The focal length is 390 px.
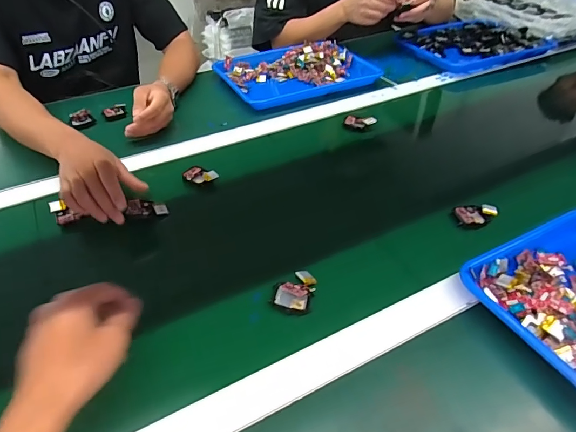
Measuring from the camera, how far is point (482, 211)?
1.916 ft

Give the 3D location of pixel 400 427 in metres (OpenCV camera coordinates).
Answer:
(0.099, 0.189, 0.363)

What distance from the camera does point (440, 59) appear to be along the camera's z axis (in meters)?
0.958

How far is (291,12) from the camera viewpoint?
3.525ft

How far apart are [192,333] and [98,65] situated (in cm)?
71.3

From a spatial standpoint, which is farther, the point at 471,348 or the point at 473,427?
the point at 471,348

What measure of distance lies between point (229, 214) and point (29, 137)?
37.5cm

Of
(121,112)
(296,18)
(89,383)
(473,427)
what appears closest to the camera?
(89,383)

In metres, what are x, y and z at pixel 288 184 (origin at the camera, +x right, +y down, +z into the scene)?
(-0.003, -0.069, 0.871)

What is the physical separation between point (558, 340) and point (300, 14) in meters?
0.978

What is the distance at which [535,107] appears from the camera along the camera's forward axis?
160.1 centimetres

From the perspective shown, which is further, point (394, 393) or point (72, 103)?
point (72, 103)

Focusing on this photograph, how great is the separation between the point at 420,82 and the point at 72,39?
30.00 inches

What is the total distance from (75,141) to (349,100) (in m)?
0.549

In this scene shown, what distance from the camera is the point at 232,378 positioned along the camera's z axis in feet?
1.617

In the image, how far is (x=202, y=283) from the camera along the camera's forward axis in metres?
0.671

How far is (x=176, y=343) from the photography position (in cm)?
48.3

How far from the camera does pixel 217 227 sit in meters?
0.756

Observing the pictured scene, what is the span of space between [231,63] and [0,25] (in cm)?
46.8

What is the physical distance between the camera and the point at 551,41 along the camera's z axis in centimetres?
102.8

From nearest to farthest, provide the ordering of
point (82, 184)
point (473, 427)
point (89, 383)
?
point (89, 383), point (473, 427), point (82, 184)

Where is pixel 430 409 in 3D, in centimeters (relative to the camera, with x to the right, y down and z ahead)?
(13.0, 17.9, 37.9)

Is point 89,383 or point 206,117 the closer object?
point 89,383
